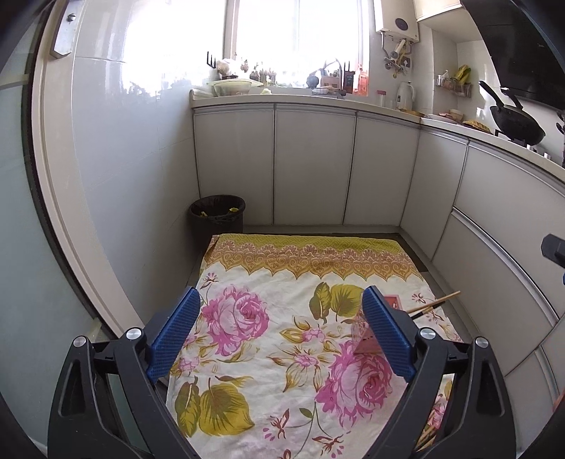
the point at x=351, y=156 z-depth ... 41.0 in.
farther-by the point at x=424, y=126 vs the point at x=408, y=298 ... 17.1 in.
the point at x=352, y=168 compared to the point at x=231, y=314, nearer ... The point at x=231, y=314.
